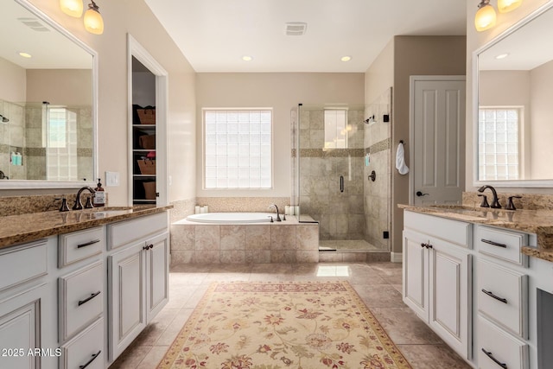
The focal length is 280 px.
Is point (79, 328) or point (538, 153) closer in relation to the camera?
point (79, 328)

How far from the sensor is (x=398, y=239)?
3.53m

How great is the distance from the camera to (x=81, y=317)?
1.16 meters

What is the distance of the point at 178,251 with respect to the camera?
11.6 feet

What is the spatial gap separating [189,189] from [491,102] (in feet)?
12.0

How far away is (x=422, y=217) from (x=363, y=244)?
7.24ft

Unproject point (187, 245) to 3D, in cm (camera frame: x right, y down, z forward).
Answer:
(-114, 79, 355)

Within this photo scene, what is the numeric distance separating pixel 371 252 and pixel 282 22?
301cm

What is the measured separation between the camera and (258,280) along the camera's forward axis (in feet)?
9.56

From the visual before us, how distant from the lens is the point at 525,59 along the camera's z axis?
5.82 ft

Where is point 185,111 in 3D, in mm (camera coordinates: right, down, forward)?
(-1310, -1043, 3971)

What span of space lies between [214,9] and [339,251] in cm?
318

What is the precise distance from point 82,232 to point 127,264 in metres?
0.41

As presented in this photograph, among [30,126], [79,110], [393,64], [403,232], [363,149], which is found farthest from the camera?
[363,149]

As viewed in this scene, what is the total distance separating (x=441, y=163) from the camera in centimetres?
341

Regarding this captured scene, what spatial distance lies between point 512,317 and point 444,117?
9.38 feet

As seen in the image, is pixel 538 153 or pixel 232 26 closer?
pixel 538 153

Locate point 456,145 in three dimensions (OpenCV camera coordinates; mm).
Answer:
(2204, -476, 3381)

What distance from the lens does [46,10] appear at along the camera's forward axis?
1587 millimetres

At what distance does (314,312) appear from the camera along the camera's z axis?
2193mm

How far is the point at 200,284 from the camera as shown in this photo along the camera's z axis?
2818mm

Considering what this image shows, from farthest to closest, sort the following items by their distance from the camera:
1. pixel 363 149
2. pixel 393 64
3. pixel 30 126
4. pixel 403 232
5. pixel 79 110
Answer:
pixel 363 149
pixel 393 64
pixel 403 232
pixel 79 110
pixel 30 126

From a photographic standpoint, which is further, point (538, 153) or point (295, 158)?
point (295, 158)
